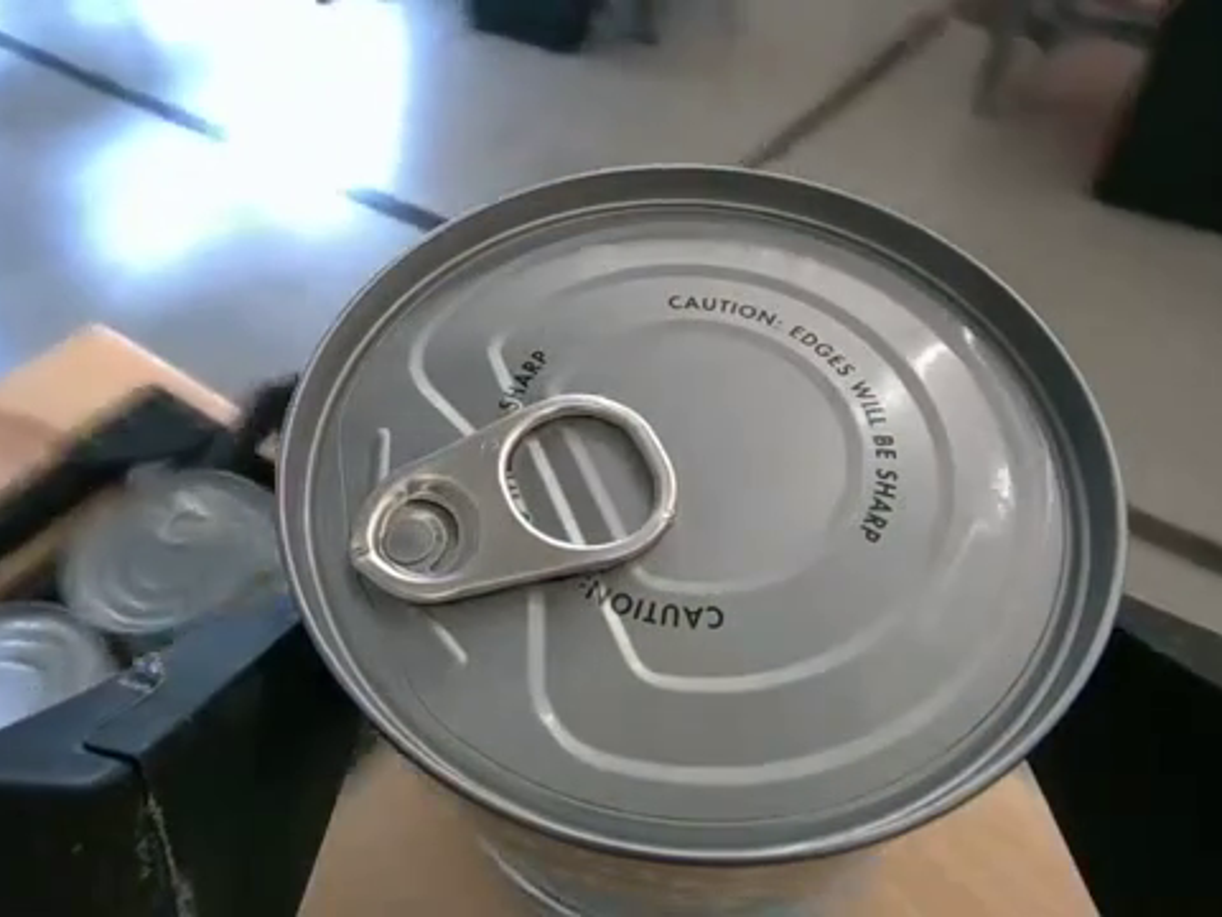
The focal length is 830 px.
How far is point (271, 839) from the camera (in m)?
0.077
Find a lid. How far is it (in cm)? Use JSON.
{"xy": [737, 701], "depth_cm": 7.7}
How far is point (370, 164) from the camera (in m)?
2.531
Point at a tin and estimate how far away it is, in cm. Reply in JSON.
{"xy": [176, 556], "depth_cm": 37.8}
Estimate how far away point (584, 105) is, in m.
2.757
